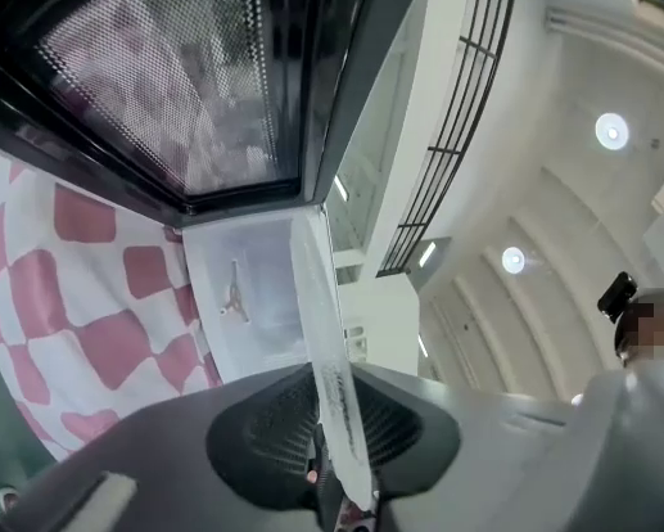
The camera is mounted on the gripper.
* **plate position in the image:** (332, 370)
